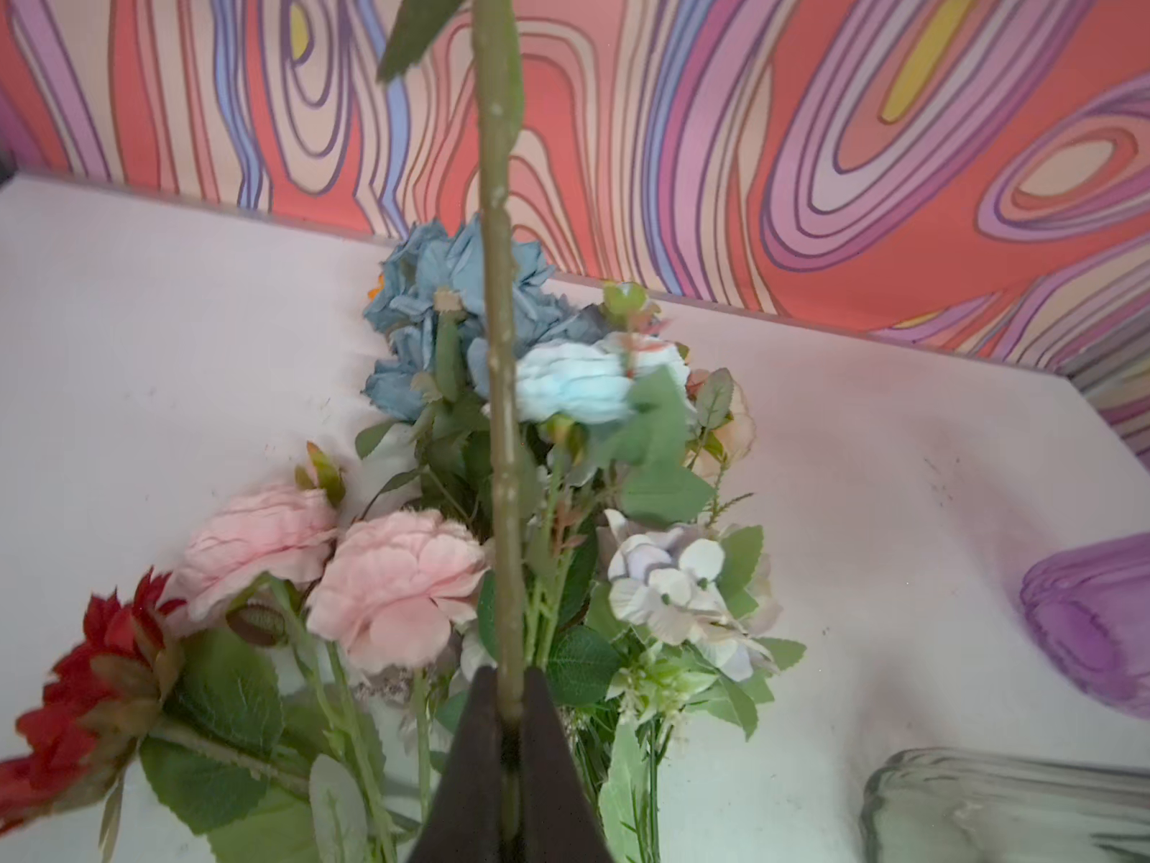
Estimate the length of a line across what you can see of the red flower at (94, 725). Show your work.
Real size ≈ 3.7 cm
Opposite edges: (43, 694), (135, 750)
Size in the image = √((135 − 43)² + (750 − 694)²) = 108 px
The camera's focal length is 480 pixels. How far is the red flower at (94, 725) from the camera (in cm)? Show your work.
Distance = focal length × real size ÷ size in the image = 480 × 3.7 ÷ 108 = 16.4 cm
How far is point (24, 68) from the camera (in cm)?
37.3
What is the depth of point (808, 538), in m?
0.365
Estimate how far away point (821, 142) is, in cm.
42.4
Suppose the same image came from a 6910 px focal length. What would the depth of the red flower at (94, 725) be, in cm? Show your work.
Distance = focal length × real size ÷ size in the image = 6910 × 3.7 ÷ 108 = 236.7 cm
